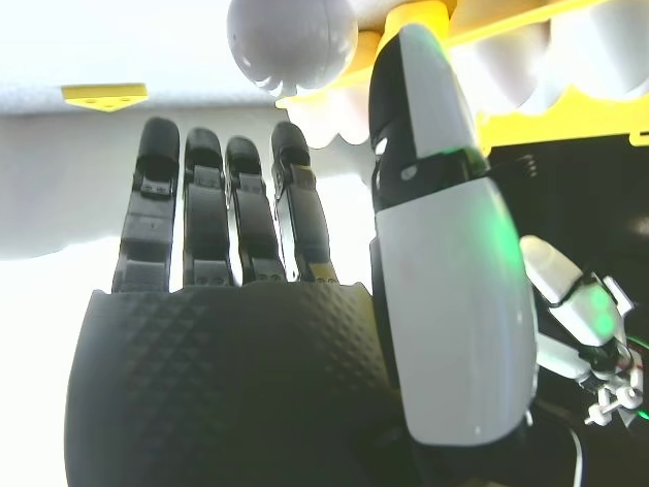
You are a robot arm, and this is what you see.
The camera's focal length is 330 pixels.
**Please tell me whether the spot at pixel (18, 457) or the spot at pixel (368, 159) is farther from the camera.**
The spot at pixel (368, 159).

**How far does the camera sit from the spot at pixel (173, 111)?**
About 35.4cm.

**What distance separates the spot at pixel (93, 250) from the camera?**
About 31.8cm.

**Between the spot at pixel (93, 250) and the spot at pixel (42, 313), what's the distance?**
About 7.4cm.

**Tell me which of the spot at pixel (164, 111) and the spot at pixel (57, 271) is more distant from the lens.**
The spot at pixel (164, 111).

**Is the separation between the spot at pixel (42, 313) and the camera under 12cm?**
No.

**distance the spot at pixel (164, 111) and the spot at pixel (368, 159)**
About 28.0cm.

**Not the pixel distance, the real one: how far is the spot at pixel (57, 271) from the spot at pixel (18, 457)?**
About 18.2cm.

